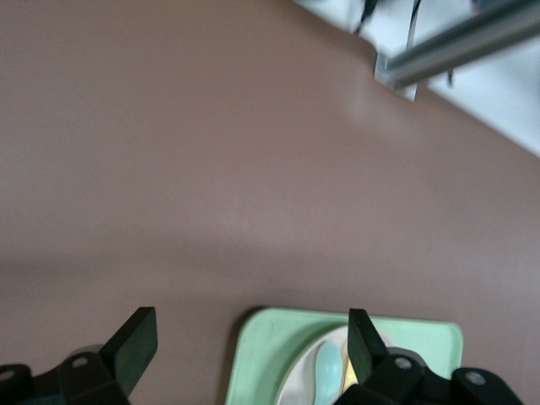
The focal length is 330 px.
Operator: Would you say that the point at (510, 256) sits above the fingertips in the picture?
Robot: Yes.
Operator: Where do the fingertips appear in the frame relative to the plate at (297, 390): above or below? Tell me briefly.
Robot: The fingertips appear above the plate at (297, 390) in the frame.
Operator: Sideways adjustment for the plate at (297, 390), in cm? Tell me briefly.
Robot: For the plate: 3.8 centimeters to the right.
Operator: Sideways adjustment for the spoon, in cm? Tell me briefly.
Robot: For the spoon: 7.7 centimeters to the right.
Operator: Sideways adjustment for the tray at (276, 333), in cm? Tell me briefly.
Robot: For the tray: 1.4 centimeters to the right.
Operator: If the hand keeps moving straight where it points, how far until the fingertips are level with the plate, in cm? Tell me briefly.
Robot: Roughly 19.0 centimeters.
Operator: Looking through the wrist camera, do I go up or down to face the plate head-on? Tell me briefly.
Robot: Camera frame says down.
